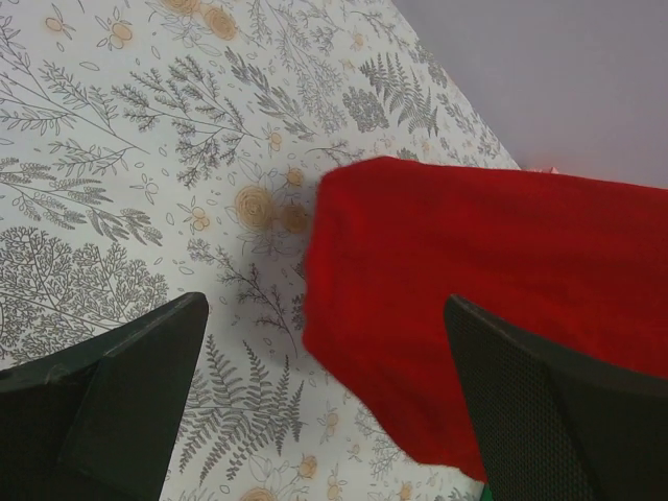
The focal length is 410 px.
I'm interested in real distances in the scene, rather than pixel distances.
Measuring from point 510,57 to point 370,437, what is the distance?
541 mm

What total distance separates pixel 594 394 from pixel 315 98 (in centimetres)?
38.8

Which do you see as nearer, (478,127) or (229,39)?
(229,39)

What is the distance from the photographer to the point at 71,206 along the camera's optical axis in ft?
0.822

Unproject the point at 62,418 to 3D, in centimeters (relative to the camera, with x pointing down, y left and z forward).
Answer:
(2.8, 4.6, 7.0)

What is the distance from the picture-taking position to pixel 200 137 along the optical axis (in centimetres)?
31.6

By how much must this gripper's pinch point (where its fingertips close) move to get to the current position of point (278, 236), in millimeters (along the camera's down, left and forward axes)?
(-33, 40, 203)

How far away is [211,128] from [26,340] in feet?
0.633

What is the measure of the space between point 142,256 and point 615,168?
2.533 ft

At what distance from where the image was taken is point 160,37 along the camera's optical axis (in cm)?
30.5

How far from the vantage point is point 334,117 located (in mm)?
422

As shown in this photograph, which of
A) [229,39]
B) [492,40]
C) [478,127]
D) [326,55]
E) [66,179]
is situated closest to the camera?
[66,179]

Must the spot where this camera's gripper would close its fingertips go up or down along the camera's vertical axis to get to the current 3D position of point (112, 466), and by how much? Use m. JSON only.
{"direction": "down", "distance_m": 0.028}

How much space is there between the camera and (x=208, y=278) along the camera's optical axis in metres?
0.304

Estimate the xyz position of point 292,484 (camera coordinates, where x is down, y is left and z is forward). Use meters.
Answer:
(0.186, 0.027, 0.328)

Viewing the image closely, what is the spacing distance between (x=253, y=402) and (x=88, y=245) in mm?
163

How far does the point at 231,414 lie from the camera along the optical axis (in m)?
0.302

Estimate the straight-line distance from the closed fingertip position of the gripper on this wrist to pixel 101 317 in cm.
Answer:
17.4

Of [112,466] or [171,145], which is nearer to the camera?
[112,466]

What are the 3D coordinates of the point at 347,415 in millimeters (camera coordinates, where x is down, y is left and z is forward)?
(149, -20, 377)

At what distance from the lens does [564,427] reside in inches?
2.91

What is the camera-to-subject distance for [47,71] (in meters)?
0.251

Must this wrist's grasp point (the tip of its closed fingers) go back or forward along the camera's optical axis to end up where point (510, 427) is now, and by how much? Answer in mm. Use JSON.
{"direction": "back", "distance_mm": 54}

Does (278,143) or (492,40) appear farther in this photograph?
(492,40)

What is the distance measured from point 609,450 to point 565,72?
2.167ft

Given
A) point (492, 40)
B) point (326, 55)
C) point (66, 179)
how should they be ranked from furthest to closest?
point (492, 40)
point (326, 55)
point (66, 179)

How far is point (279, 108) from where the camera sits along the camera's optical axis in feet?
1.226
